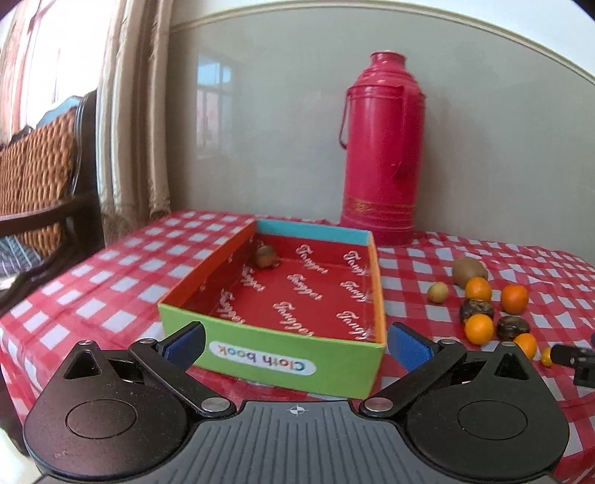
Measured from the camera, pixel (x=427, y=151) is 52.7 cm away.
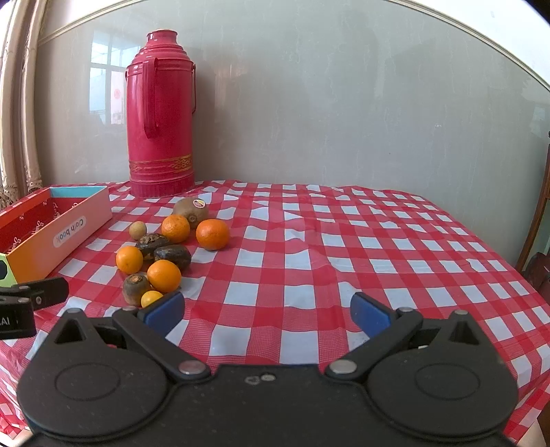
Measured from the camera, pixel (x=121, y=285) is 23.3 cm away.
